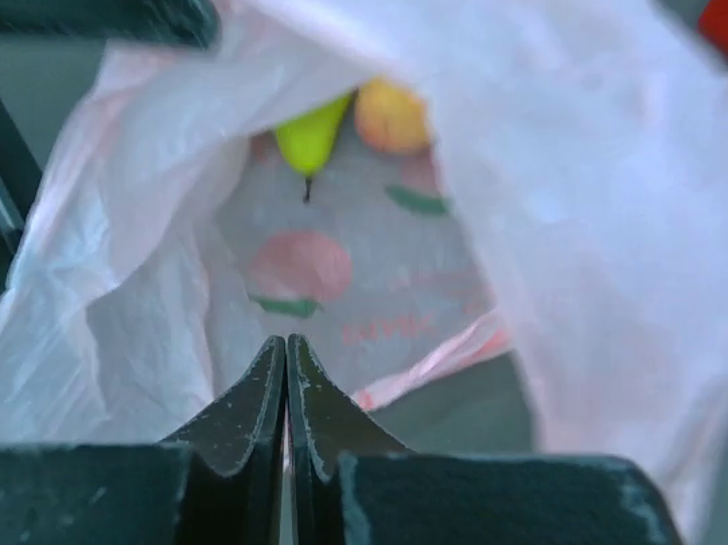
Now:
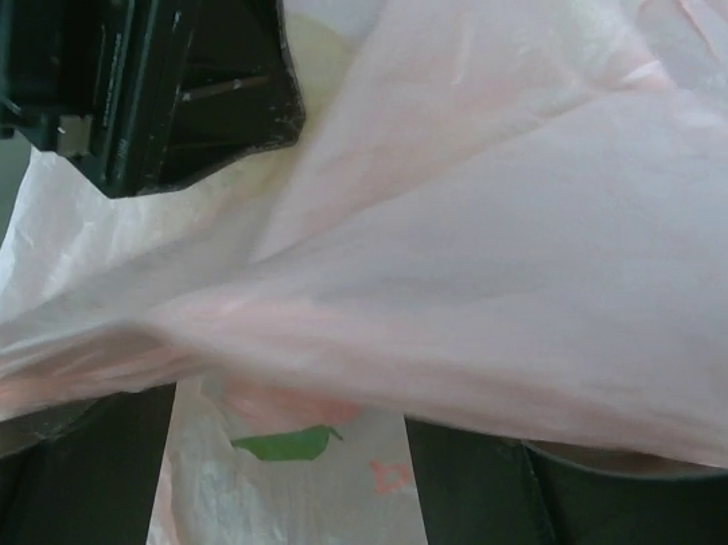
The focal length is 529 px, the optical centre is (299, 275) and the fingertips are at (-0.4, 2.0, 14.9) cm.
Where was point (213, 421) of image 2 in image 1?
[238, 282]
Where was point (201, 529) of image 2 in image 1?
[220, 340]
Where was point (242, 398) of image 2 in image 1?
[258, 272]
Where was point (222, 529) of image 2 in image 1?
[234, 343]
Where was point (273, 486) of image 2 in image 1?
[271, 327]
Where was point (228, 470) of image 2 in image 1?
[244, 310]
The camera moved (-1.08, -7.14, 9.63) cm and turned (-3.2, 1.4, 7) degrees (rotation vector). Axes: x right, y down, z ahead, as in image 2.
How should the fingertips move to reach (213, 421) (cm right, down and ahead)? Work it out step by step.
Same point in image 1: (238, 282)
Lens distortion: small
With the camera's turn undone = (238, 282) rotated by (3.2, -1.4, -7) degrees = (224, 261)
Disparity in y = 261 − 421 = -160 px
Pixels from centre = 261 − 275 = -14 px
Depth = (focal length × move down − pixels from centre × move ahead) ÷ disparity = (529 × (-7.14) − (-14) × 9.63) ÷ (-160) = (-3777.06 − (-134.82)) ÷ (-160) = -3642.24 ÷ (-160) = 22.8 cm
Right of the camera = (x − centre x) × depth ÷ focal length = (213 − 299) × 22.8 ÷ 529 = -3.7 cm
Down from the camera = (y − centre y) × depth ÷ focal length = (421 − 275) × 22.8 ÷ 529 = 6.3 cm
From the fingertips = (right, down, depth) − fingertips = (-3.7, 6.3, 22.8) − (-0.4, 2.0, 14.9) = (-3.3, 4.3, 7.9) cm
Between the fingers? no
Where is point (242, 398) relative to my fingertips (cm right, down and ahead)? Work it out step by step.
Same point in image 1: (258, 272)
Lens distortion: small
With the camera's turn undone = (258, 272) rotated by (3.2, -1.4, -7) degrees = (243, 248)
Disparity in y = 248 − 398 = -150 px
Pixels from centre = 248 − 275 = -27 px
Depth = (focal length × move down − pixels from centre × move ahead) ÷ disparity = (529 × (-7.14) − (-27) × 9.63) ÷ (-150) = (-3777.06 − (-260.01)) ÷ (-150) = -3517.05 ÷ (-150) = 23.4 cm
Right of the camera = (x − centre x) × depth ÷ focal length = (242 − 299) × 23.4 ÷ 529 = -2.5 cm
Down from the camera = (y − centre y) × depth ÷ focal length = (398 − 275) × 23.4 ÷ 529 = 5.4 cm
From the fingertips = (right, down, depth) − fingertips = (-2.5, 5.4, 23.4) − (-0.4, 2.0, 14.9) = (-2.1, 3.4, 8.5) cm
Between the fingers? no
